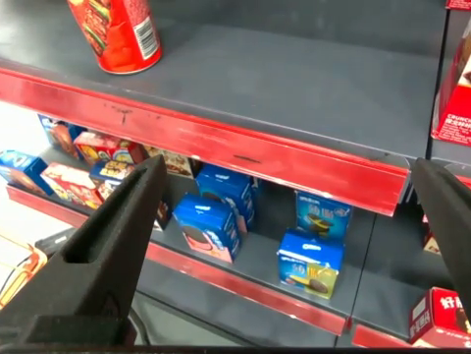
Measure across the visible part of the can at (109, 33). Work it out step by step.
Actual size: about 6.4 cm
Opposite edges: (87, 41), (151, 19)
Size in pixels = sqrt((151 - 87)^2 + (41 - 19)^2) = 68 px
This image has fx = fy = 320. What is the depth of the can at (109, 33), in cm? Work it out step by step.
Distance = focal length * actual size / size in pixels = 320 * 6.4 / 68 = 30.1 cm
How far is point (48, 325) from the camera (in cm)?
6.0
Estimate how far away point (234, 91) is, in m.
0.297
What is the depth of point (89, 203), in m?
0.765
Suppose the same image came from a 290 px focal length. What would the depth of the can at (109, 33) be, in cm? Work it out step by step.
Distance = focal length * actual size / size in pixels = 290 * 6.4 / 68 = 27.3 cm
